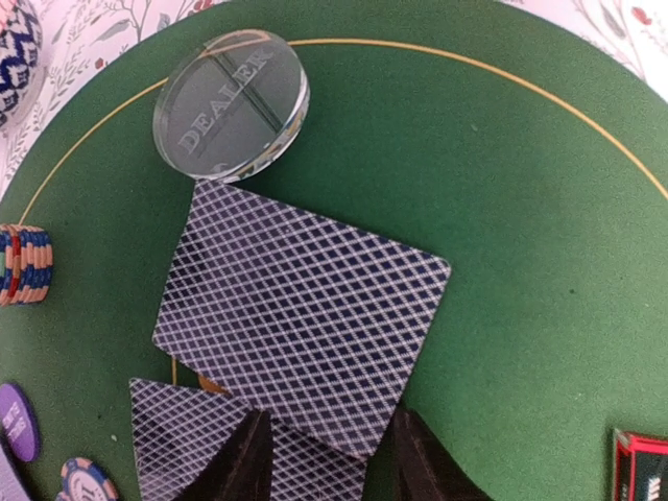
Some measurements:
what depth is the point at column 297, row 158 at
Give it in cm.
11.2

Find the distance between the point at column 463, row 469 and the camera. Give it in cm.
8.8

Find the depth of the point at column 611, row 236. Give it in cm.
8.7

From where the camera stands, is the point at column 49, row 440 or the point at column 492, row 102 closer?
point at column 492, row 102

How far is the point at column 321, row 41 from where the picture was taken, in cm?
11.8

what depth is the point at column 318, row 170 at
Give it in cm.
11.0

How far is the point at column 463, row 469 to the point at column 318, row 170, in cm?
10.4

